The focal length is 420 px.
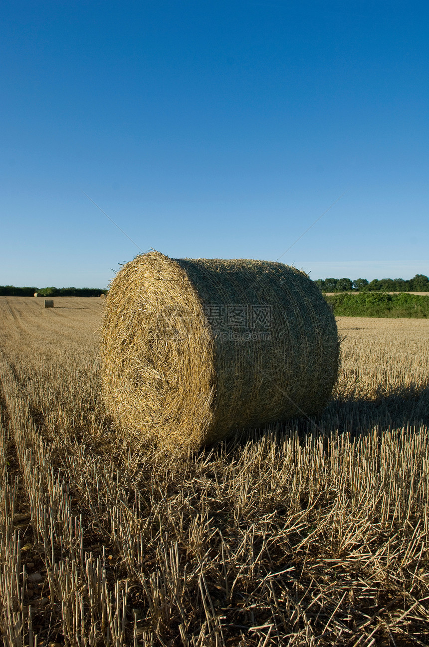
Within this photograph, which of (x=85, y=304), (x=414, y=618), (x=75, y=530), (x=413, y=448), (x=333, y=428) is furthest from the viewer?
(x=85, y=304)

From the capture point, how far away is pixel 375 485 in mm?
3238

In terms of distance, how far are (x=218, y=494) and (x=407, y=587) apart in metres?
1.45

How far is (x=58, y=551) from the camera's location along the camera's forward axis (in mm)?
2801

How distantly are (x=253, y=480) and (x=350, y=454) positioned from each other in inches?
37.0

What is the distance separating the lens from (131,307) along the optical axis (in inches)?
198

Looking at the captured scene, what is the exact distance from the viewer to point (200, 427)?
4.16 metres

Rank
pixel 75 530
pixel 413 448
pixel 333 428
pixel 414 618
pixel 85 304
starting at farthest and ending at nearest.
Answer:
pixel 85 304, pixel 333 428, pixel 413 448, pixel 75 530, pixel 414 618

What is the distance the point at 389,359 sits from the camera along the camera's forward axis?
30.3 ft

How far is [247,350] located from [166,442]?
51.9 inches

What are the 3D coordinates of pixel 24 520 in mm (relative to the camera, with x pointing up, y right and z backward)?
(-1511, -1460, -3238)

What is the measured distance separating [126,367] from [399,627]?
3770mm

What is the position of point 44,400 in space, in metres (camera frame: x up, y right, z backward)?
(-1.08, -2.38, -5.91)

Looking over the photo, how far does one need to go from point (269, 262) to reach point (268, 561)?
3687mm

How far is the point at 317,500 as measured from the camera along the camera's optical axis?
3.27 m

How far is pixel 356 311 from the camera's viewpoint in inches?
1181

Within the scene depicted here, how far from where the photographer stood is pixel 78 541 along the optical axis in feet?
8.82

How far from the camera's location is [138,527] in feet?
9.32

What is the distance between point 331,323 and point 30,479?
3687 millimetres

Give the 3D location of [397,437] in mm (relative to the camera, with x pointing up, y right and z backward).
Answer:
(-1265, 2039, -4695)

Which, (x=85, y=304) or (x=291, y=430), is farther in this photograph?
(x=85, y=304)

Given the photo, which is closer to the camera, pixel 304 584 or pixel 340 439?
pixel 304 584

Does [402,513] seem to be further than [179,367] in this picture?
No
